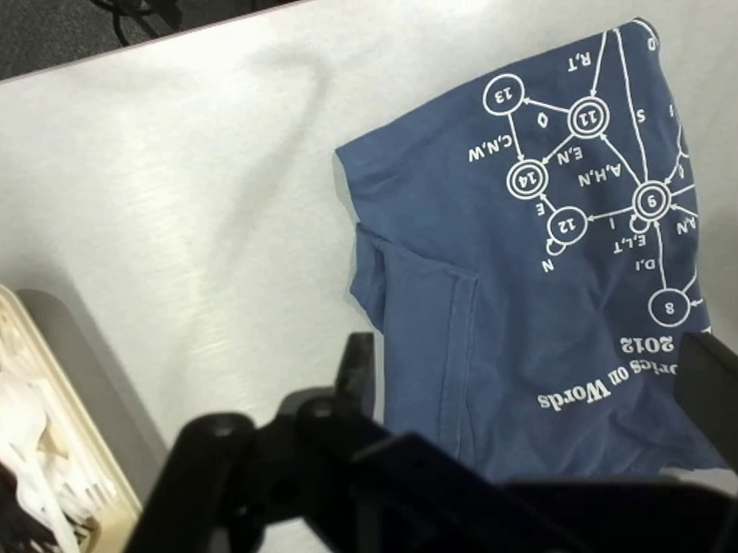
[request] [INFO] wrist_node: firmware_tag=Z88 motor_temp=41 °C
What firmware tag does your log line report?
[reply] Z88
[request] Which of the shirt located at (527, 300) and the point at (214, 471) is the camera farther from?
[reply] the shirt located at (527, 300)
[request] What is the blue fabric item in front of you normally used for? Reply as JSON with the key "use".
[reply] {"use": "wearing on the upper body as clothing"}
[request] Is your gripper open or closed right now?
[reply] It is open.
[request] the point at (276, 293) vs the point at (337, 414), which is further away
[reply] the point at (276, 293)
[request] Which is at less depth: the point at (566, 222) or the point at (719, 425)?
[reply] the point at (719, 425)
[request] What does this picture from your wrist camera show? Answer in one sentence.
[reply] A crumpled blue T-shirt with a white printed diagram of numbered circles lies on a pale table under a black gripper, with part of a cream-coloured container of white items at the left.
